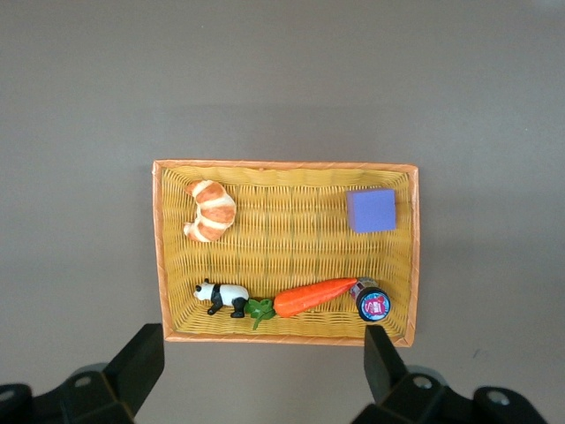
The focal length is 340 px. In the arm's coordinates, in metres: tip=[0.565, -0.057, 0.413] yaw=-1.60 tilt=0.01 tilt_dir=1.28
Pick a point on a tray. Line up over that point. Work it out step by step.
Tray: pixel (291, 238)
Where the gripper would land: (282, 232)
Error right in the picture ~ 0.016 m
Error up in the picture ~ -0.013 m
Picture right, in the arm's axes = (cos(yaw), sin(yaw)) = (cos(-1.60), sin(-1.60)) = (-0.029, -1.000)
Picture up, in the arm's axes = (-sin(yaw), cos(yaw)) = (1.000, -0.029)
Move = error right * picture right + error up * picture up = 0.016 * (-0.029, -1.000) + (-0.013) * (1.000, -0.029) = (-0.013, -0.016) m
Goal = tip + move = (0.565, -0.057) + (-0.013, -0.016) = (0.552, -0.073) m
Distance to move = sqrt((-0.013)**2 + (-0.016)**2) = 0.021 m
Lined up already (within 0.02 m)? 0.021 >= 0.02, so no
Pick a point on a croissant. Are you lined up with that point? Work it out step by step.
Croissant: pixel (214, 203)
Where the gripper would land: (282, 232)
Error right in the picture ~ -0.101 m
Error up in the picture ~ 0.052 m
Picture right, in the arm's axes = (cos(yaw), sin(yaw)) = (cos(-1.60), sin(-1.60)) = (-0.029, -1.000)
Picture up, in the arm's axes = (-sin(yaw), cos(yaw)) = (1.000, -0.029)
Move = error right * picture right + error up * picture up = -0.101 * (-0.029, -1.000) + 0.052 * (1.000, -0.029) = (0.055, 0.099) m
Goal = tip + move = (0.565, -0.057) + (0.055, 0.099) = (0.620, 0.042) m
Distance to move = sqrt(0.055**2 + 0.099**2) = 0.113 m
Lined up (within 0.02 m)? 0.113 >= 0.02, so no
